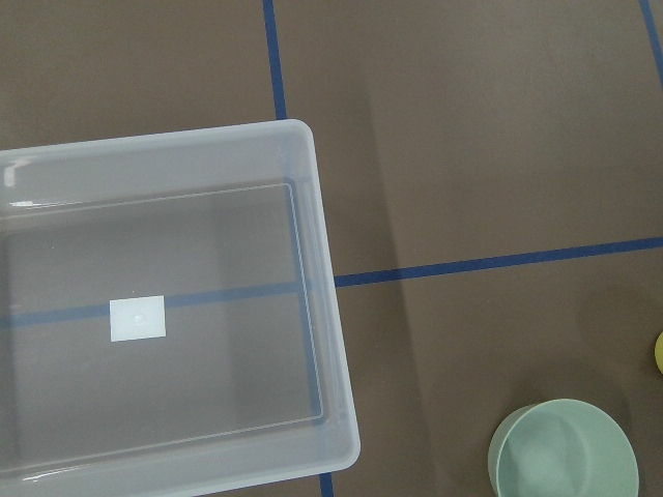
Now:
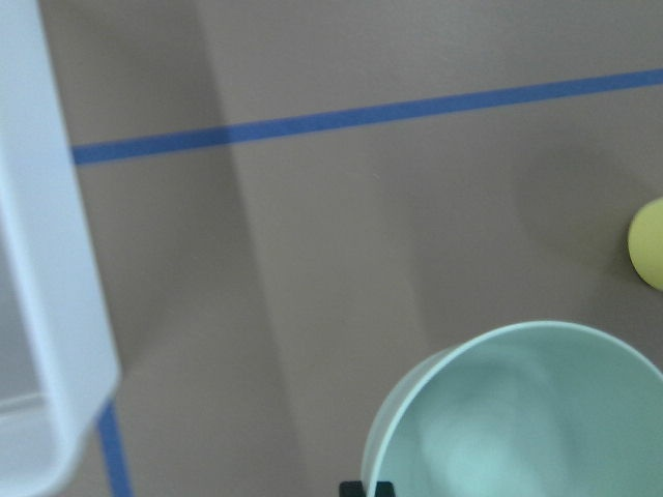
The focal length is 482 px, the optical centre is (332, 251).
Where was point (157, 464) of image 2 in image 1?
[354, 472]
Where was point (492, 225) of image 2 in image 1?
[562, 335]
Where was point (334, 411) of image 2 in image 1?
[459, 449]
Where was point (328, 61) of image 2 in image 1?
[460, 230]
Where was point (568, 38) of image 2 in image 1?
[612, 215]
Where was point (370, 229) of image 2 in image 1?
[484, 334]
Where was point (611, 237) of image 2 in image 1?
[643, 347]
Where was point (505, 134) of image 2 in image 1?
[570, 276]
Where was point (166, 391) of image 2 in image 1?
[361, 428]
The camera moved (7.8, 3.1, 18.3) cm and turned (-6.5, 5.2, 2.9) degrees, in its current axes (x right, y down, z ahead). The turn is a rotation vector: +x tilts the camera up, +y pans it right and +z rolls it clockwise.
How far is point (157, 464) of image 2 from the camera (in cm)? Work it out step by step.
In image 1: (354, 472)
Lens distortion: small
With the camera's turn undone = (354, 472) rotated by (6.5, -5.2, -2.9) degrees = (320, 408)
Disparity in x = 320 - 157 = 163 px
Pixels from centre = 320 - 332 = -12 px
Depth = (focal length · move right - pixels from centre · move ahead) / disparity = (482 · 7.8 - (-12) · 18.3) / 163 = (3759.6 - (-219.6)) / 163 = 3979.2 / 163 = 24.4 cm
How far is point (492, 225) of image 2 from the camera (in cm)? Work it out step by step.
In image 1: (562, 335)
Lens distortion: small
With the camera's turn undone = (562, 335) rotated by (6.5, -5.2, -2.9) degrees = (510, 267)
Disparity in y = 267 - 225 = 42 px
Pixels from centre = 267 - 251 = 16 px
Depth = (focal length · move down - pixels from centre · move ahead) / disparity = (482 · 3.1 - 16 · 18.3) / 42 = (1494.2 - 292.8) / 42 = 1201.4 / 42 = 28.6 cm
